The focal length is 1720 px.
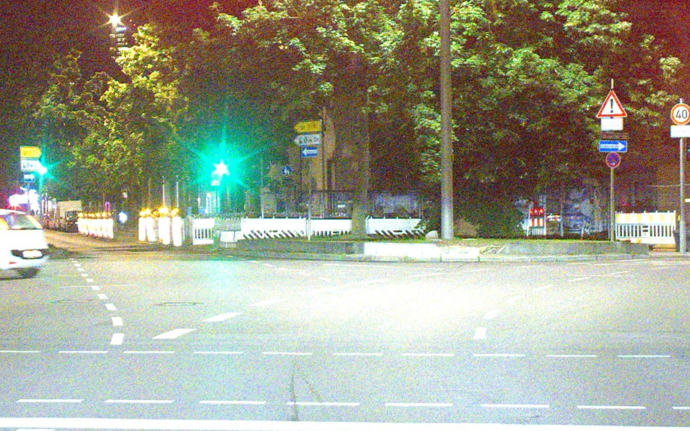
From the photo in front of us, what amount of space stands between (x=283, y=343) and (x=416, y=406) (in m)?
5.66

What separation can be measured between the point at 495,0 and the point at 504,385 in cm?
3393

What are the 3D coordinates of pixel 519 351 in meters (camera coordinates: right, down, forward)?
(1.78, 1.38, 17.61)

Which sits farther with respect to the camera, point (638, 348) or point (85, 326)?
point (85, 326)

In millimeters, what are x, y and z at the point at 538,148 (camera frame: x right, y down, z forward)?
(5815, -2004, 52147)

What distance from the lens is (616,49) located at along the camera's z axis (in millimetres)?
51818

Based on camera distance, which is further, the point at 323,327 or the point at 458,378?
the point at 323,327

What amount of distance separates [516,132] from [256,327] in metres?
30.6

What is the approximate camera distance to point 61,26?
219 feet

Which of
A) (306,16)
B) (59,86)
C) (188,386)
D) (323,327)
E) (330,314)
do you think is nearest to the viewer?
(188,386)

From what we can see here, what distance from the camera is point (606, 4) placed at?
4984 cm

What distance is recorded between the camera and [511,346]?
723 inches

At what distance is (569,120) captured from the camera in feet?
167

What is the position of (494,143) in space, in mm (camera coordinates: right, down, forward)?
(4340, -2093, 50412)

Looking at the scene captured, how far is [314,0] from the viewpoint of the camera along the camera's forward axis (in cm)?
4755

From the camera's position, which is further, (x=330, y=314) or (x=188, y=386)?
(x=330, y=314)

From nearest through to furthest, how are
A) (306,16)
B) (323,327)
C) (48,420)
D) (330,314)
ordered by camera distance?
1. (48,420)
2. (323,327)
3. (330,314)
4. (306,16)

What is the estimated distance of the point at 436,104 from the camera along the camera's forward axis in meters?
49.5

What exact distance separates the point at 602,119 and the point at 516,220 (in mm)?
4605

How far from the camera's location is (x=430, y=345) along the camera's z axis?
18517 mm

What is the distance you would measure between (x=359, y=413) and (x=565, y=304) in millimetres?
12559

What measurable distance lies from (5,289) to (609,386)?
17.8 metres

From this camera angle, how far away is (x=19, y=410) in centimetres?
1260
